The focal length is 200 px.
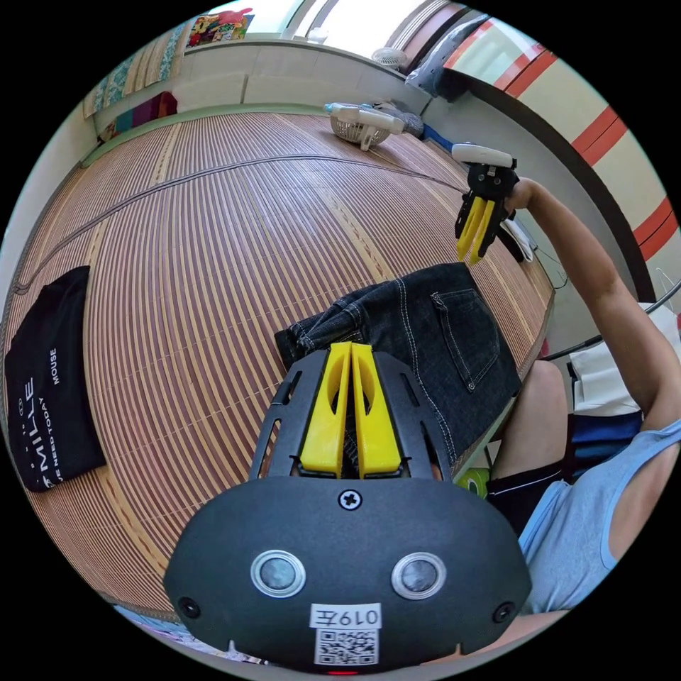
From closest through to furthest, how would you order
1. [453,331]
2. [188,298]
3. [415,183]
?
[188,298] → [453,331] → [415,183]

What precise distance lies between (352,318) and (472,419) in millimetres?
237

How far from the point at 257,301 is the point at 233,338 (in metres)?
0.057

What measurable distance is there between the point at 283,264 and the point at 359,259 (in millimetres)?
126

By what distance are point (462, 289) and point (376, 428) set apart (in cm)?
35.8

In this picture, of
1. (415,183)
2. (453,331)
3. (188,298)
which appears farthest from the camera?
(415,183)

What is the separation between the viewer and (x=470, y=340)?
304 mm

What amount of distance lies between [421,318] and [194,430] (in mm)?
323

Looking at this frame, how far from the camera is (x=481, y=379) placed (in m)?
0.288

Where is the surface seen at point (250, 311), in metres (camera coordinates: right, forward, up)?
(-0.118, 0.227, 0.043)

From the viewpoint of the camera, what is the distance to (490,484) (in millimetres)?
445

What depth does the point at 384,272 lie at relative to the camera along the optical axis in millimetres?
325

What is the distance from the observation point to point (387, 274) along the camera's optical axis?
0.326 meters

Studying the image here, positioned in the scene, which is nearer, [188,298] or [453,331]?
[188,298]

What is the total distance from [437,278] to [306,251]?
0.216m

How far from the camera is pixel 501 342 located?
34.0 centimetres

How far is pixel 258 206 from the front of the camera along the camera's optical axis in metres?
0.284

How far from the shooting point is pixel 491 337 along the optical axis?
12.79 inches

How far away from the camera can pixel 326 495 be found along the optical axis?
0.156 ft

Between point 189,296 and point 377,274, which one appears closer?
point 189,296

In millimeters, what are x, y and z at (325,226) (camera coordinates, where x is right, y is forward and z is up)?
(-36, 313, 211)

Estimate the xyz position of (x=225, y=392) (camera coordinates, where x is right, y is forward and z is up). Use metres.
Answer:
(-0.133, 0.192, -0.051)
